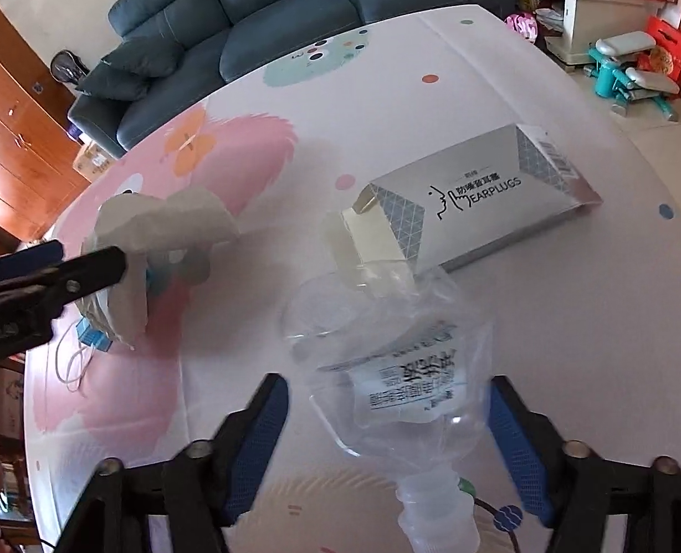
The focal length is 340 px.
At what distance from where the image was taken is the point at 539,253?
13.7cm

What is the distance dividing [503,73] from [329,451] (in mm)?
269

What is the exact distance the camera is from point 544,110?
0.174 m

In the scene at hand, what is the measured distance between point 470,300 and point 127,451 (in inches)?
8.82

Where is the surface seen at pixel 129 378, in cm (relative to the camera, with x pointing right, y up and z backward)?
(-14.4, -6.5, -19.1)

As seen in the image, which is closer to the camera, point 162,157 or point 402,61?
point 402,61

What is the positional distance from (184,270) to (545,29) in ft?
5.793

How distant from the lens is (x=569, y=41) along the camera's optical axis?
971 mm

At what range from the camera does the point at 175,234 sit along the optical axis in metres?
0.174

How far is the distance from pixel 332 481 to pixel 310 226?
13.0cm

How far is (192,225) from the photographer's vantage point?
17.7 centimetres

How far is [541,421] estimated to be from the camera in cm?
7.6

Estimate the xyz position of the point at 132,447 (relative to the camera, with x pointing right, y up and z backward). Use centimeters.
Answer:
(-13.8, -10.5, -16.9)

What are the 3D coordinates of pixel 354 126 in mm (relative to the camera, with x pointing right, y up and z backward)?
(7, 101, -215)

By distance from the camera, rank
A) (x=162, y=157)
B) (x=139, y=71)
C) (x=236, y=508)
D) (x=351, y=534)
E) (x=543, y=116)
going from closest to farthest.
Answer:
(x=236, y=508)
(x=351, y=534)
(x=543, y=116)
(x=162, y=157)
(x=139, y=71)

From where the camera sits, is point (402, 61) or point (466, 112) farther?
point (402, 61)

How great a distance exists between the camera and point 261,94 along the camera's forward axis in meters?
0.280

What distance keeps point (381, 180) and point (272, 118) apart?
5.49 inches

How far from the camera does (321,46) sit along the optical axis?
296 mm

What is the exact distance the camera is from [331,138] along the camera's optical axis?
0.711ft

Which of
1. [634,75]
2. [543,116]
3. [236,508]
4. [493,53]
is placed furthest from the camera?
[634,75]

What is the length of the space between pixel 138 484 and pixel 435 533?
100mm

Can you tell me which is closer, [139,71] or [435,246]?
[435,246]
